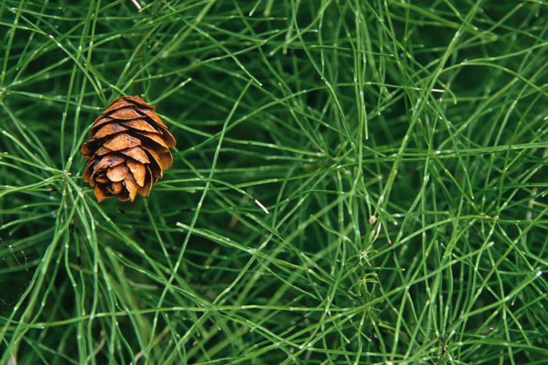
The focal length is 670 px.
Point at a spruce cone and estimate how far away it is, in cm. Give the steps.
Position in the image: (126, 150)
Opposite edges: (109, 197), (144, 101)
Size in pixels = sqrt((144 - 109)^2 + (197 - 101)^2) = 102 px
Actual size: about 3.7 cm
Depth = focal length * actual size / size in pixels = 670 * 3.7 / 102 = 24.3 cm
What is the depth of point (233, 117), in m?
0.303
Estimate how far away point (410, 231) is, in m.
0.279
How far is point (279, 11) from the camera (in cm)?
29.7
